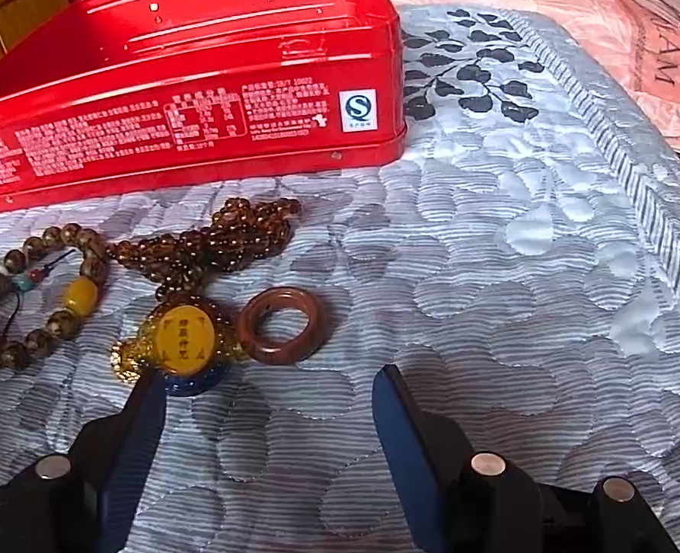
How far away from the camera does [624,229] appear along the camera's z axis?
0.176m

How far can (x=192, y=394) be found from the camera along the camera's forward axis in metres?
0.138

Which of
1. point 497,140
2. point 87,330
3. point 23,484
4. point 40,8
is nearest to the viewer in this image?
point 23,484

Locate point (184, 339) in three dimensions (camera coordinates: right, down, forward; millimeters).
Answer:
(-50, 21, 145)

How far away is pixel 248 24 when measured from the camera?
1.175 feet

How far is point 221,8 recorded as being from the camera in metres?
0.346

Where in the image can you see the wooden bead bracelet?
(41, 292)

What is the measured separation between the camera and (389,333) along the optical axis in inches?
6.02

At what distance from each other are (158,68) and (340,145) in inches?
3.41

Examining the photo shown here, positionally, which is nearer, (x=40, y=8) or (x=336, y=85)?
(x=336, y=85)

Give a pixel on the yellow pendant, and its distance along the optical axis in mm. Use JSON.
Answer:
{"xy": [182, 338], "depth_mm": 145}

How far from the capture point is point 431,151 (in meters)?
0.220

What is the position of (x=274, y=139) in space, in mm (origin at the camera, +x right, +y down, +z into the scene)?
(-28, -61, 201)

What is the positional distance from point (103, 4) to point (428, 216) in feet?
1.141

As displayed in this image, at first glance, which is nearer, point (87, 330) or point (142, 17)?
point (87, 330)

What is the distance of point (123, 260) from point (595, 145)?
0.777 feet

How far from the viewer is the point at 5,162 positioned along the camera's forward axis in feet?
0.635

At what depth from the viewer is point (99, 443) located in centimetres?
7.9

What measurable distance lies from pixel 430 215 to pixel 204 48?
114mm
